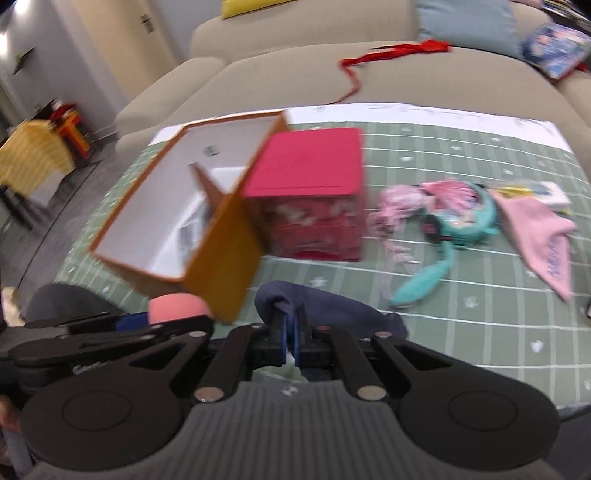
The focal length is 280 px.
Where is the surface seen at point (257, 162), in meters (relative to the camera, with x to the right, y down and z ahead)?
(-0.039, -0.103, 0.315)

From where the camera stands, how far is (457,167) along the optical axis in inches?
14.72

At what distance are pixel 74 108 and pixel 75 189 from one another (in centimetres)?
90.4

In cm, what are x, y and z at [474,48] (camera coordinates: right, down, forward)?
(66.4, -72.5, 63.1)

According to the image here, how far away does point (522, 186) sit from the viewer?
27.4 centimetres

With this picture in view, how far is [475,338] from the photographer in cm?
23.6

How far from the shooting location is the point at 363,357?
7.9 cm

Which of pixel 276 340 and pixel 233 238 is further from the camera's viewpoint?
pixel 233 238

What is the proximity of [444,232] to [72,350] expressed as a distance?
0.352 m

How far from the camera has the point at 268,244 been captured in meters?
0.375

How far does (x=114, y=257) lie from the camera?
1.159 ft

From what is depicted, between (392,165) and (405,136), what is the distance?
0.090 meters

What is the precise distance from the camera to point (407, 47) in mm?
640

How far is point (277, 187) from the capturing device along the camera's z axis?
0.893ft

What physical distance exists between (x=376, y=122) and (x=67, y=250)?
187.1cm

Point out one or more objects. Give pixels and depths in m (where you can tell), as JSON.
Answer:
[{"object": "pink cloth", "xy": [539, 232]}, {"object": "navy cloth", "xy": [325, 304]}, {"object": "teal plush doll", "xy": [458, 218], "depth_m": 0.295}, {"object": "pink pouch", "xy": [399, 199], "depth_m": 0.326}, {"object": "sofa", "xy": [369, 74], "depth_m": 0.644}]

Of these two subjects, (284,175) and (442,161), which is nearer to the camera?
(284,175)

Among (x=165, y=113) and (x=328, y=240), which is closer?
(x=328, y=240)
